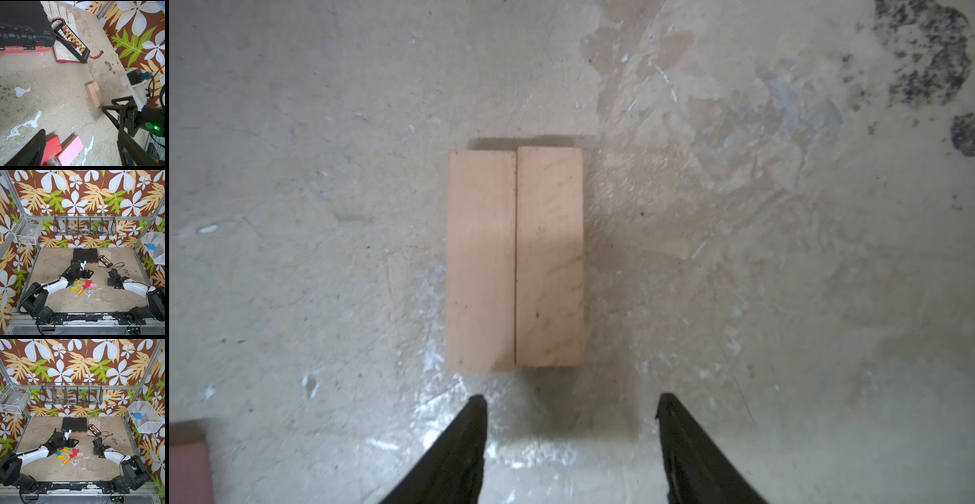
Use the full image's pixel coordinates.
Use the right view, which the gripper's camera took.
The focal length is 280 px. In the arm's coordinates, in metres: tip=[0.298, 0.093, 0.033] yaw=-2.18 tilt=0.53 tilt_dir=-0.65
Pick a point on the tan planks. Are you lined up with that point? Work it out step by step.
Tan planks: pixel (515, 261)
Spot straight below the gripper: (566, 385)
Error right in the picture ~ -0.018 m
Error up in the picture ~ 0.047 m
Picture right, in the arm's axes = (cos(yaw), sin(yaw)) = (cos(-2.18), sin(-2.18)) = (-0.572, -0.820)
Picture up, in the arm's axes = (-sin(yaw), cos(yaw)) = (0.820, -0.572)
Move = error right * picture right + error up * picture up = -0.018 * (-0.572, -0.820) + 0.047 * (0.820, -0.572) = (0.049, -0.012) m
New position = tip + move = (0.298, 0.093) + (0.049, -0.012) = (0.347, 0.081) m
Distance to move = sqrt(0.049**2 + (-0.012)**2) = 0.050 m
Lined up (within 0.02 m)? 0.050 >= 0.02, so no
